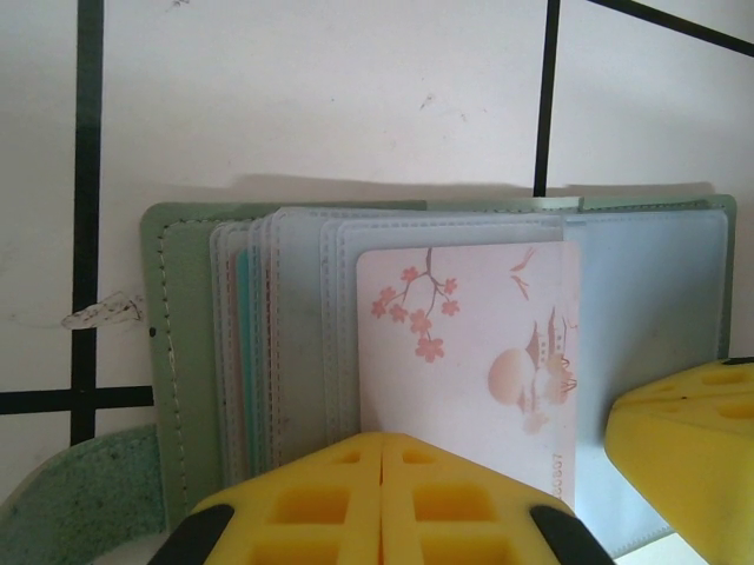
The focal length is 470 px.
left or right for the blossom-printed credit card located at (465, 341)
right
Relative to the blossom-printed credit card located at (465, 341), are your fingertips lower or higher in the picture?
lower
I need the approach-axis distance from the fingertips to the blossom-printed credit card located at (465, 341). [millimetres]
roughly 13 mm
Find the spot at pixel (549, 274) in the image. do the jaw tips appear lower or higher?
lower
